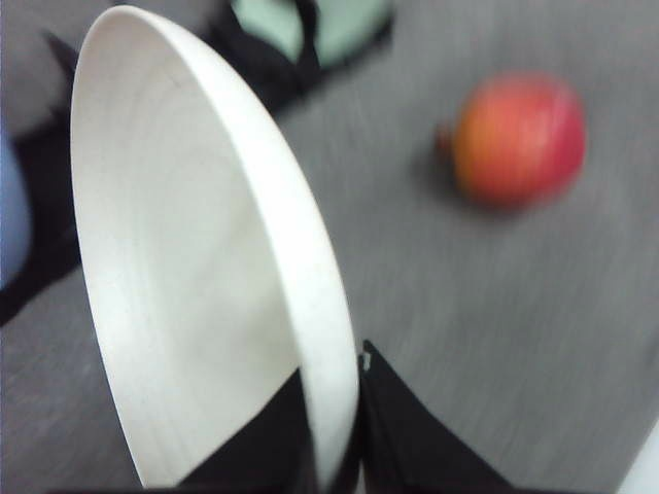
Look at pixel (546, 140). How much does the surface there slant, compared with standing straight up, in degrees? about 52°
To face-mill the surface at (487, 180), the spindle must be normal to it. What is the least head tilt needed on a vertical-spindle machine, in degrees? about 79°
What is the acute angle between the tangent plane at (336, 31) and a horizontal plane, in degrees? about 40°
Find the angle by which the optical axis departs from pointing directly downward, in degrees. about 30°
